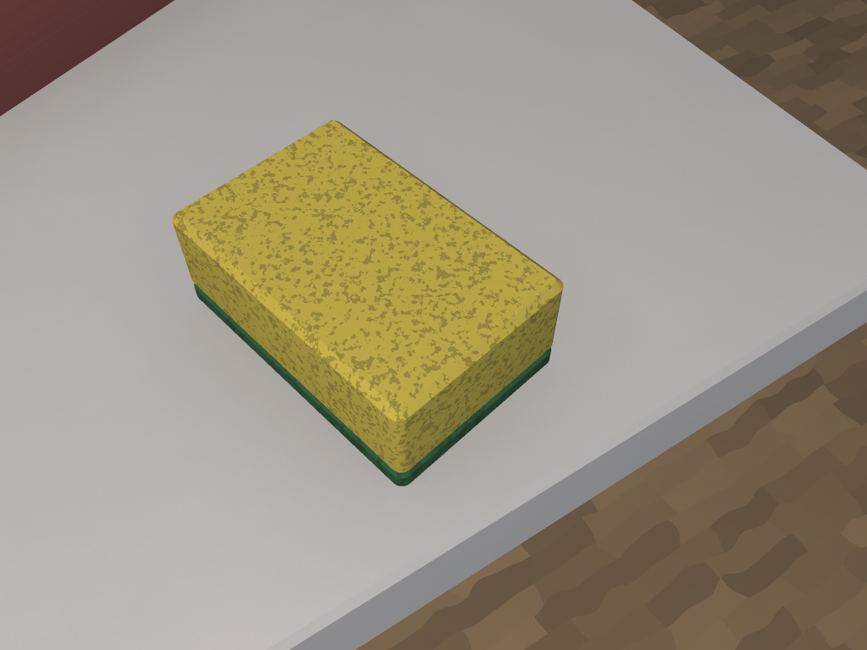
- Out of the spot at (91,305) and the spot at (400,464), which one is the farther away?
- The spot at (91,305).
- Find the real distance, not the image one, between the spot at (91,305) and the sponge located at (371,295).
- 0.090 meters.
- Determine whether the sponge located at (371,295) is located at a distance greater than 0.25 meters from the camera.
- No.
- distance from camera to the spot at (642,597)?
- 0.862 meters.
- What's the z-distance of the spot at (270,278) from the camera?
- 0.205 meters.
